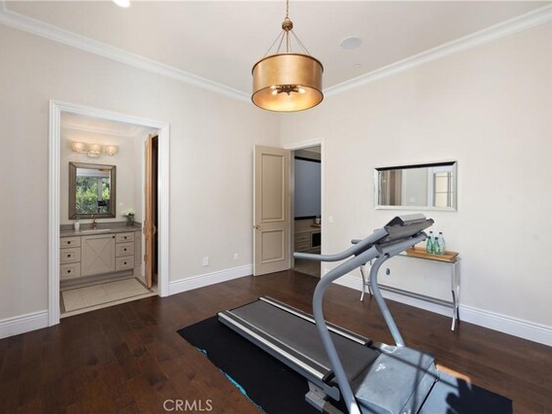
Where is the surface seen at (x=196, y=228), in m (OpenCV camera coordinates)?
(-1.20, 0.33, 3.98)

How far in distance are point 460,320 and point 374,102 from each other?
116 inches

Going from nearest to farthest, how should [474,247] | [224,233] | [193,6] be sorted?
[193,6], [474,247], [224,233]

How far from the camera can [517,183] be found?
9.08 feet

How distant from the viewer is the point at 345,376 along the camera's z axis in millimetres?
1730

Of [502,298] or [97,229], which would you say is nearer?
[502,298]

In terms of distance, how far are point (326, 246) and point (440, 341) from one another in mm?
2019

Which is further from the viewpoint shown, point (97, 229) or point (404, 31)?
point (97, 229)

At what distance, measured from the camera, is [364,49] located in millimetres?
3189

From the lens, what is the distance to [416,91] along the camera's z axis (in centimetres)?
346

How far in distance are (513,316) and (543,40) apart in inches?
107

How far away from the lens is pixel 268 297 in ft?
11.2

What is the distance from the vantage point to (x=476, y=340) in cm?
267

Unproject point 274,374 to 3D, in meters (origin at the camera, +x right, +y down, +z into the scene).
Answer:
(-0.02, 1.31, 2.08)

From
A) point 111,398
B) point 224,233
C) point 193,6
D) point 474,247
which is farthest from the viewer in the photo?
point 224,233

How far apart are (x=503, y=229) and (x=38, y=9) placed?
5.07 m

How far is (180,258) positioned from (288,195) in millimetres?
2269

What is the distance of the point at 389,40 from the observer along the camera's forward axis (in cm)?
302

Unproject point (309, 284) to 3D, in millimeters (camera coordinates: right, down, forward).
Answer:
(531, 1243, 4305)

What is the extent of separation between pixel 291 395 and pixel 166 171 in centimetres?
296

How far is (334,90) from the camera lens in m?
4.25

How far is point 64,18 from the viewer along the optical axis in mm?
2557
